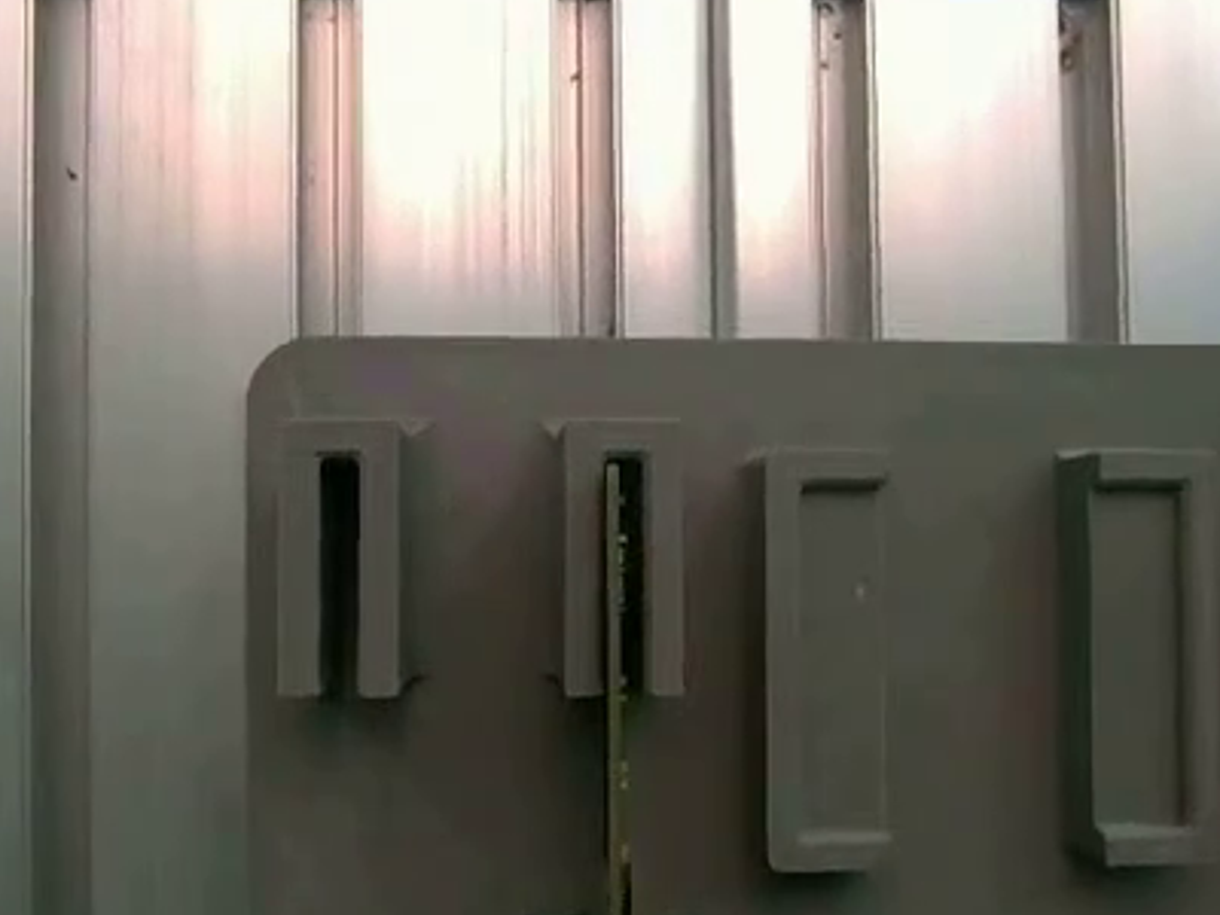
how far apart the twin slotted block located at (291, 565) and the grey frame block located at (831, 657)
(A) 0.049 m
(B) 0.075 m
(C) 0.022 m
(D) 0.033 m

(B) 0.075 m

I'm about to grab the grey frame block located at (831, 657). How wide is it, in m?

0.018 m

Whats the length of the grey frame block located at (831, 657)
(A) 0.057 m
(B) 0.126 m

(A) 0.057 m

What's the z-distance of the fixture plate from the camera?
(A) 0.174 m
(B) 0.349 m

(A) 0.174 m

